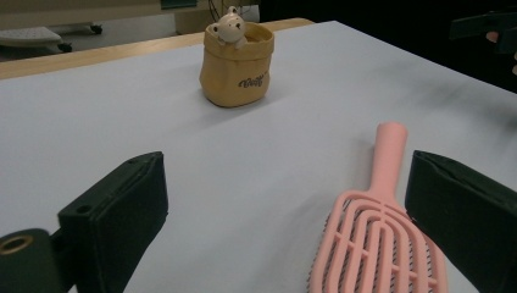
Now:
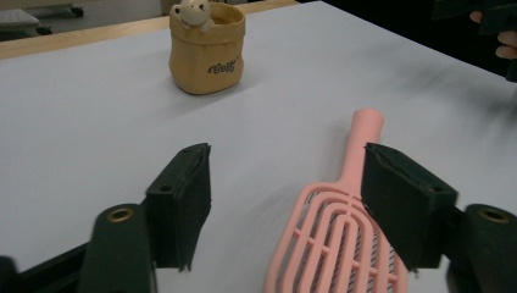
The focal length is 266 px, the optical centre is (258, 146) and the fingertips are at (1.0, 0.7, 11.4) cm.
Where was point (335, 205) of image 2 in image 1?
[370, 212]
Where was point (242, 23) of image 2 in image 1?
[271, 41]
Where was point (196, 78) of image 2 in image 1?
[227, 92]
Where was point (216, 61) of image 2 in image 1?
[246, 76]
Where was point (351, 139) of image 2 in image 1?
[377, 151]
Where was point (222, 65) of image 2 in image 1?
[252, 79]
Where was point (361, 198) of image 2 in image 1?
[402, 209]
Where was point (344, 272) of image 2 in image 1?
[385, 275]
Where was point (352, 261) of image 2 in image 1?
[392, 265]
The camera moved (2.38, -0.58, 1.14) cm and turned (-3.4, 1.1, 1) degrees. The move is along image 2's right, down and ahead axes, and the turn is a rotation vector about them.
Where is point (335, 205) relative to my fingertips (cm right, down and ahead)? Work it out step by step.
Same point in image 1: (370, 212)
Lens distortion: small
Corrected for the turn = (370, 212) rotated by (3.4, -1.1, -1) degrees = (364, 193)
Shift in x = 364 − 335 = 29 px
Pixels from centre = 364 − 258 = 106 px
Depth = (focal length × move right − pixels from centre × move ahead) / shift = (266 × 2.38 − 106 × 1.14) / 29 = (633.08 − 120.84) / 29 = 512.24 / 29 = 17.7 cm
Right of the camera = (x − centre x) × depth / focal length = (335 − 258) × 17.7 / 266 = 5.1 cm
Down from the camera = (y − centre y) × depth / focal length = (205 − 146) × 17.7 / 266 = 3.9 cm
Offset = (right, down, depth) − fingertips = (5.1, 3.9, 17.7) − (1.0, 0.7, 11.4) = (4.1, 3.2, 6.3) cm
Would the fingertips close on that exact spot? no
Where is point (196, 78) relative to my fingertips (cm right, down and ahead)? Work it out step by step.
Same point in image 1: (227, 92)
Lens distortion: small
Corrected for the turn = (227, 92) rotated by (3.4, -1.1, -1) degrees = (220, 76)
Shift in x = 220 − 196 = 24 px
Pixels from centre = 220 − 258 = -38 px
Depth = (focal length × move right − pixels from centre × move ahead) / shift = (266 × 2.38 − (-38) × 1.14) / 24 = (633.08 − (-43.32)) / 24 = 676.4 / 24 = 28.2 cm
Right of the camera = (x − centre x) × depth / focal length = (196 − 258) × 28.2 / 266 = -6.6 cm
Down from the camera = (y − centre y) × depth / focal length = (78 − 146) × 28.2 / 266 = -7.2 cm
Offset = (right, down, depth) − fingertips = (-6.6, -7.2, 28.2) − (1.0, 0.7, 11.4) = (-7.6, -7.9, 16.8) cm
Would the fingertips close on that exact spot? no
